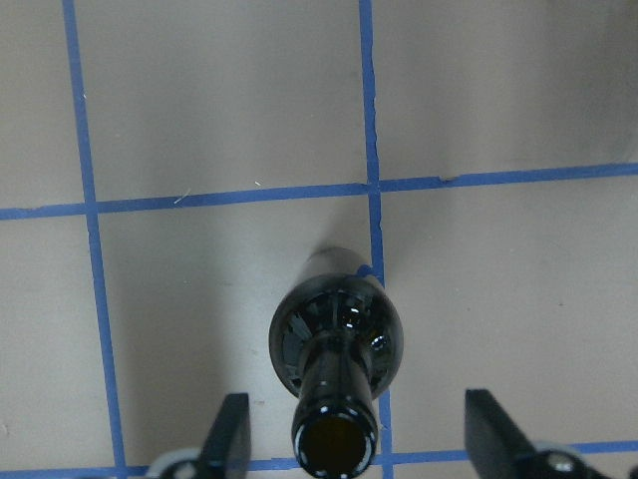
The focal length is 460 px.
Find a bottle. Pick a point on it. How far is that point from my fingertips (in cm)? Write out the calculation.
Where the fingertips would meet: pixel (356, 410), depth ≈ 16.0 cm
Bottle: pixel (335, 339), depth ≈ 21.3 cm
Forward = object depth − fingertip depth = 21.3 − 16.0 = 5.3 cm
Right of the fingertips ≈ -0.6 cm
Down from the fingertips ≈ -1.2 cm
Straight-line distance = √(forward² + right² + down²) = √(5.3² + (-0.6)² + (-1.2)²) = 5.5 cm
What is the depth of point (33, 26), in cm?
38.0
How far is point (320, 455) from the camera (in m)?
0.150
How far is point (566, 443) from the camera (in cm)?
40.3
